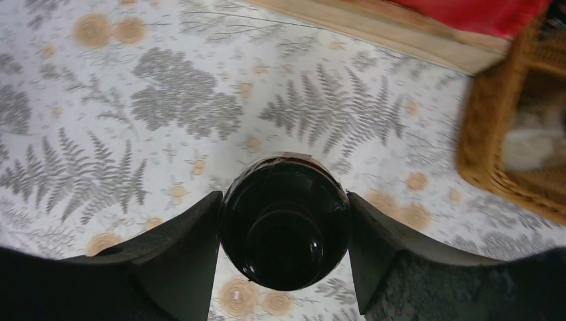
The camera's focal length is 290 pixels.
Give me the range from the camera to point (317,40). I need it in centimetres.
The camera sees point (317,40) at a depth of 31.7 centimeters.
From the camera's viewpoint, is point (384,263) closer in than point (127,31)?
Yes
How far is point (275,105) from where the picture was taken? I need it in centimetres.
The depth of point (275,105) is 31.2 centimeters.
Compute the norm of the vector from point (384,263) to point (275,105). I need it in centimetres.
Measured in 3D, the distance from point (384,263) to point (275,105) is 24.7 centimeters.
What's the z-distance of point (68,161) from the camera? I need it in centimetres.
The scene depth at point (68,161) is 30.4 centimeters.
